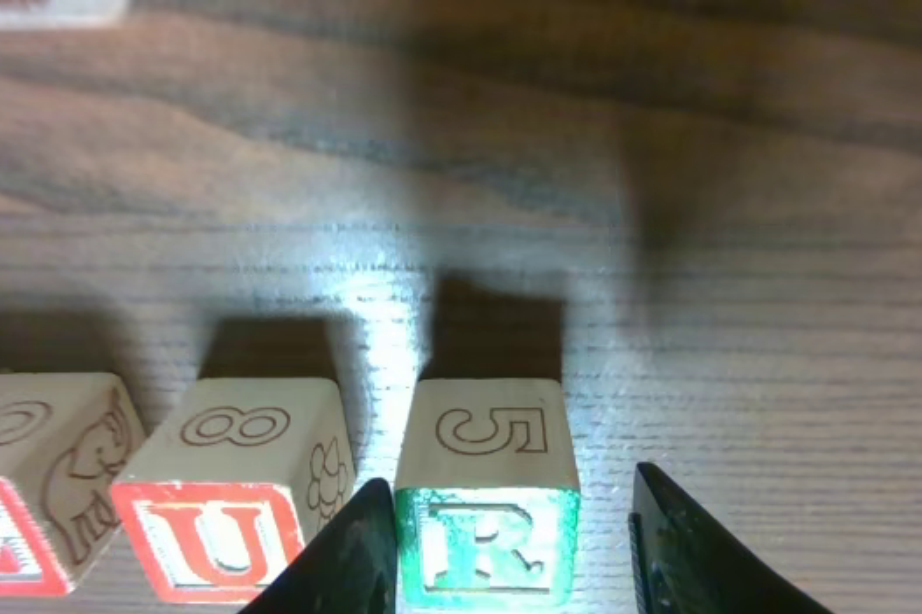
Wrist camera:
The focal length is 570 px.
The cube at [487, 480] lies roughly 9 mm from the fingertips.
